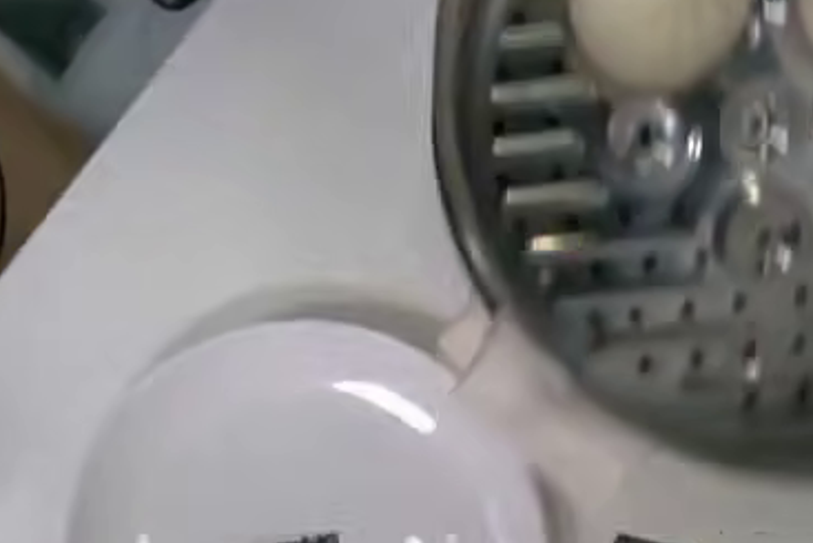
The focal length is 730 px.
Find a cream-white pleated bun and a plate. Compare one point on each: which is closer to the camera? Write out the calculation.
Cream-white pleated bun: at (661, 18), depth ≈ 28.4 cm
Plate: at (295, 433), depth ≈ 47.8 cm
Comparison: 28.4 < 47.8
Closer: cream-white pleated bun
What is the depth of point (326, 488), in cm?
48.4
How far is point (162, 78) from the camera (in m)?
0.464
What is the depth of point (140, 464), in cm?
47.0
